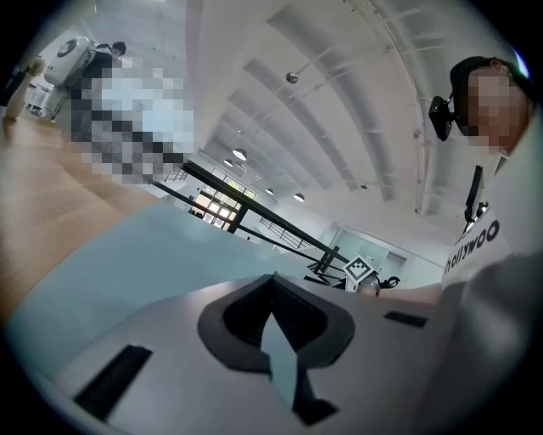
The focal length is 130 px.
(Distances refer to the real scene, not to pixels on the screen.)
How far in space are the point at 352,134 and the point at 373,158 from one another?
805mm

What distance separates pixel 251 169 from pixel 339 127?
4331mm

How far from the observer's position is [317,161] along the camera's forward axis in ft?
13.464

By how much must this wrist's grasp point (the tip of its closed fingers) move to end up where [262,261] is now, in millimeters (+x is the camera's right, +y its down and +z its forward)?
(-57, 194, 553)

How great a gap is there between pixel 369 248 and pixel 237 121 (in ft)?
21.298

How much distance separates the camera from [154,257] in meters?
0.234

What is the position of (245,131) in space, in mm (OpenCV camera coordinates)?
(-916, -2947, 3979)

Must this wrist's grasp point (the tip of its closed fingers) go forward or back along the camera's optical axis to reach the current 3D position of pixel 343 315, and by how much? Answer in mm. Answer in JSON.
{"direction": "back", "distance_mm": 59}

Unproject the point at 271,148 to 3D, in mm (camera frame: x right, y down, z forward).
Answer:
(6, -2463, 4391)

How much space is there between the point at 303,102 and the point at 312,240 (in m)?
3.128

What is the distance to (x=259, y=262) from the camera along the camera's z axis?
0.613m

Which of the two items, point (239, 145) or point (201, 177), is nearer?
point (201, 177)

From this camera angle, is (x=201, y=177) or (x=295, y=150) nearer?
(x=201, y=177)

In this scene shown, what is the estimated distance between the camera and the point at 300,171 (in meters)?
4.993

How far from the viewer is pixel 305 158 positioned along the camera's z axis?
13.830ft

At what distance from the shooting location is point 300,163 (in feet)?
14.570

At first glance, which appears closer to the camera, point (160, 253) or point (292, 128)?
point (160, 253)

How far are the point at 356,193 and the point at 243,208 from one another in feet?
16.361

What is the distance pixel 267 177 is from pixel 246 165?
3.918 feet

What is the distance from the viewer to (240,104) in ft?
9.859

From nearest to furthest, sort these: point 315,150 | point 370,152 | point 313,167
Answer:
point 370,152
point 315,150
point 313,167

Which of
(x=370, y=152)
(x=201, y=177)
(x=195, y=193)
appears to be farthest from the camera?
(x=195, y=193)

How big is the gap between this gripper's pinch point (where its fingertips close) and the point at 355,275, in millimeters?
289

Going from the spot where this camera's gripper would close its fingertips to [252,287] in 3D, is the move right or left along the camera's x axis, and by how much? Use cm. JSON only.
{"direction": "left", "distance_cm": 2.2}

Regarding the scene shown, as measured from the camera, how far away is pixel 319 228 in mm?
5309

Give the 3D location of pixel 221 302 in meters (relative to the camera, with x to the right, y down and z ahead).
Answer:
(-0.028, 0.050, 0.062)

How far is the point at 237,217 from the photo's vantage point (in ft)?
3.160
